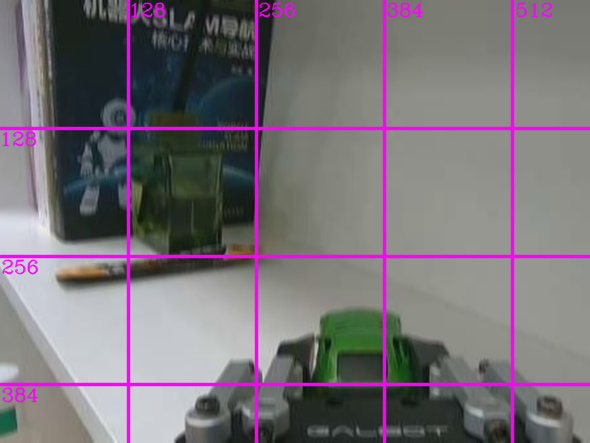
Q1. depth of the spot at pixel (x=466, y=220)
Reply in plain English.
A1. The spot at pixel (x=466, y=220) is at a depth of 34.2cm.

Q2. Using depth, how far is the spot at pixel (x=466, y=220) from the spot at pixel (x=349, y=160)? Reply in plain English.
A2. In the real scene, the spot at pixel (x=466, y=220) and the spot at pixel (x=349, y=160) are separated by 12.5cm, point to point.

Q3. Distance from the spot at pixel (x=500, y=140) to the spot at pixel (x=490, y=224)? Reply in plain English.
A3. Between the spot at pixel (x=490, y=224) and the spot at pixel (x=500, y=140), the distance is 5.5cm.

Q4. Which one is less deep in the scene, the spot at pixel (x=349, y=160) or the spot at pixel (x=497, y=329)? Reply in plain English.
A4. Checking the spot at pixel (x=349, y=160) against the spot at pixel (x=497, y=329), the one with less depth is the spot at pixel (x=497, y=329).

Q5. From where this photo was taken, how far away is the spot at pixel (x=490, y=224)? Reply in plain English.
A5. The z-distance from the camera to the spot at pixel (x=490, y=224) is 32.8cm.

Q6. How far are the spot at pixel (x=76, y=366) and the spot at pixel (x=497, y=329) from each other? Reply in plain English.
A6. From the spot at pixel (x=76, y=366) to the spot at pixel (x=497, y=329) it is 24.7cm.

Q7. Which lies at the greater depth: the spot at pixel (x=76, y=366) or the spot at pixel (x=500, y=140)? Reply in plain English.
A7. Of the spot at pixel (x=76, y=366) and the spot at pixel (x=500, y=140), the more distant from the viewpoint is the spot at pixel (x=500, y=140).

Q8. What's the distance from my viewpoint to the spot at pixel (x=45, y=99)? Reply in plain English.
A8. In this image, the depth of the spot at pixel (x=45, y=99) is roughly 44.9cm.

